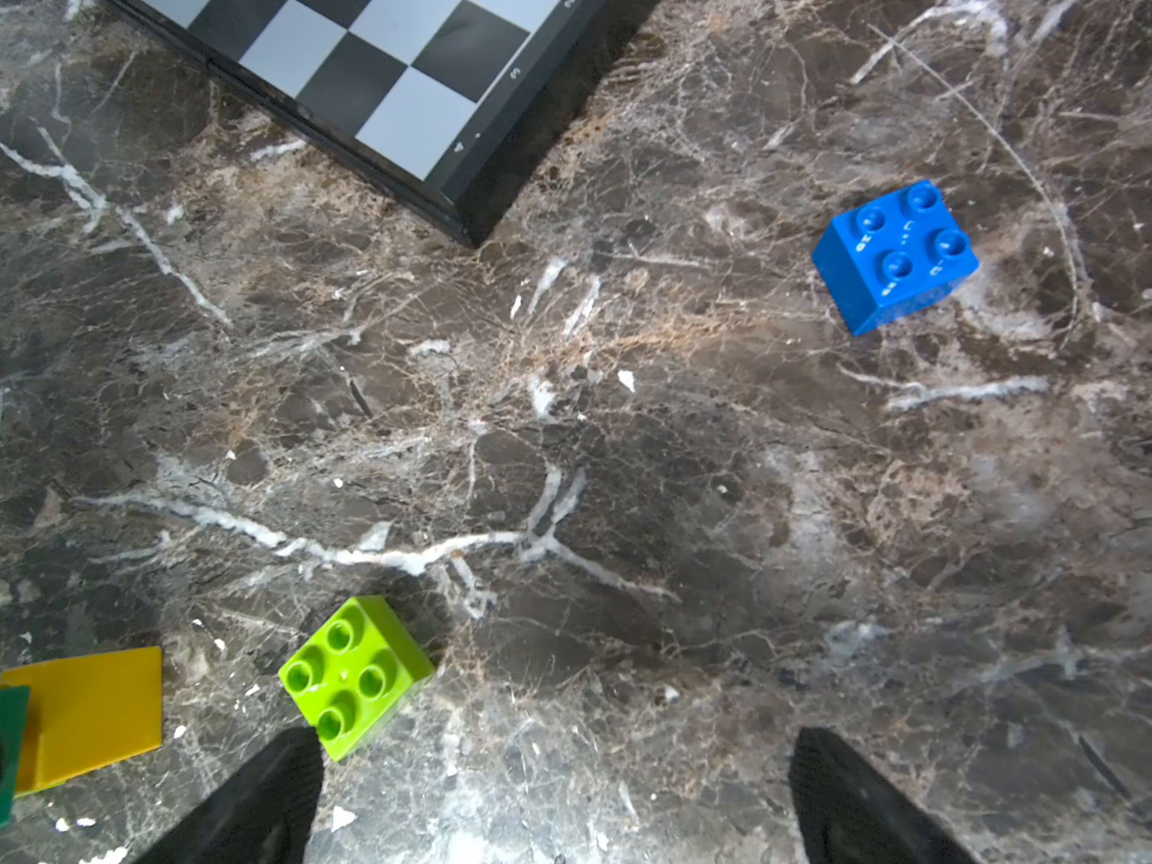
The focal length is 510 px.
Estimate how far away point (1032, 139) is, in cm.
17.6
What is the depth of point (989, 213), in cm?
17.3
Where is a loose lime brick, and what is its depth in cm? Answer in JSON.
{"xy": [353, 672], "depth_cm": 15.1}
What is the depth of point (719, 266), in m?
0.183
